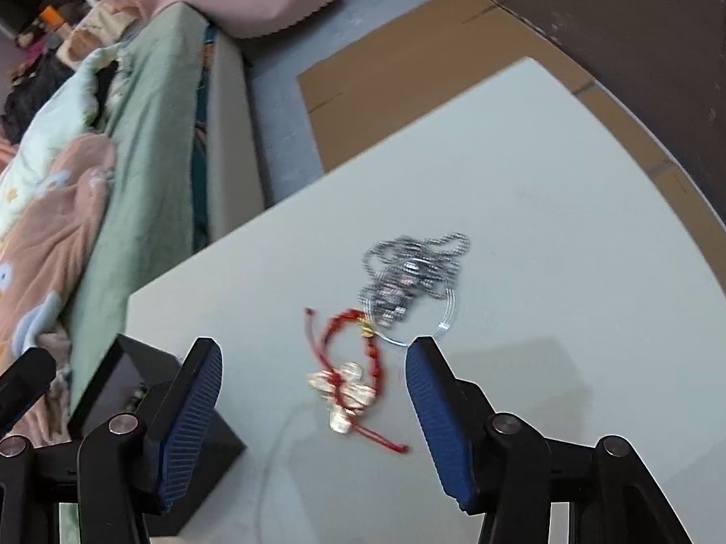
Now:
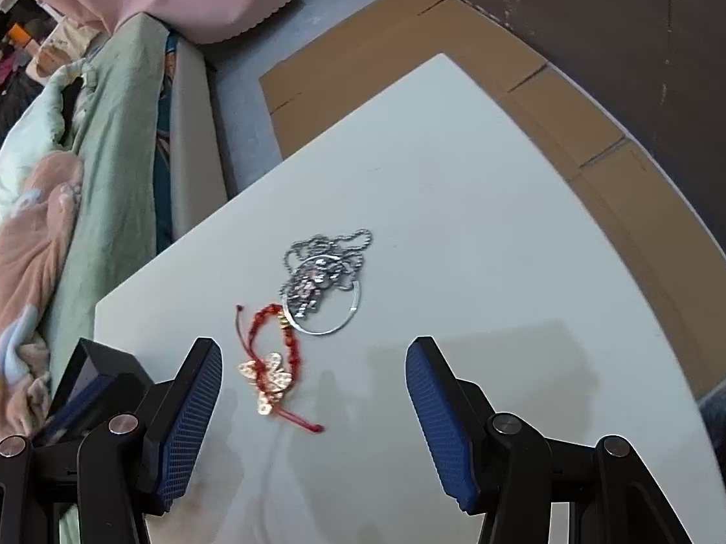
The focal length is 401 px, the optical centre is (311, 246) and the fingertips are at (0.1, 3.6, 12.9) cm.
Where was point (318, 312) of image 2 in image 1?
[406, 321]
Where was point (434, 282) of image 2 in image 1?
[538, 295]
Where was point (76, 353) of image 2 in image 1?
[113, 349]
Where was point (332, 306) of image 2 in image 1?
[423, 315]
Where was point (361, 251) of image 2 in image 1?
[457, 257]
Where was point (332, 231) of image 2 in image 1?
[421, 233]
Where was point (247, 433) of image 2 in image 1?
[315, 451]
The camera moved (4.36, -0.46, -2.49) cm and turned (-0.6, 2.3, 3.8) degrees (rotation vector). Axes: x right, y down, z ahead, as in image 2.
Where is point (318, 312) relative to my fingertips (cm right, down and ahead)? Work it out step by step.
Match in image 1: (406, 321)
Lens distortion: small
Without the rotation = (406, 321) rotated by (0.6, -2.3, -3.8) degrees = (394, 310)
Disparity in x = 394 − 318 = 76 px
Pixels from centre = 394 − 311 = 83 px
Depth = (focal length × move right − pixels from centre × move ahead) / disparity = (401 × 4.36 − 83 × (-2.49)) / 76 = (1748.36 − (-206.67)) / 76 = 1955.03 / 76 = 25.7 cm
Right of the camera = (x − centre x) × depth / focal length = (318 − 311) × 25.7 / 401 = 0.4 cm
Down from the camera = (y − centre y) × depth / focal length = (312 − 246) × 25.7 / 401 = 4.2 cm
Offset = (right, down, depth) − fingertips = (0.4, 4.2, 25.7) − (0.1, 3.6, 12.9) = (0.3, 0.6, 12.8) cm
Between the fingers? no
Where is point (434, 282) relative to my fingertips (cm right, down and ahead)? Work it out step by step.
Match in image 1: (538, 295)
Lens distortion: too large to triangulate
Depth by eye ≈ 21.3 cm
Right of the camera ≈ 6.8 cm
Down from the camera ≈ 2.0 cm
Offset = (right, down, depth) − fingertips = (6.8, 2.0, 21.3) − (0.1, 3.6, 12.9) = (6.7, -1.6, 8.4) cm
Between the fingers? no
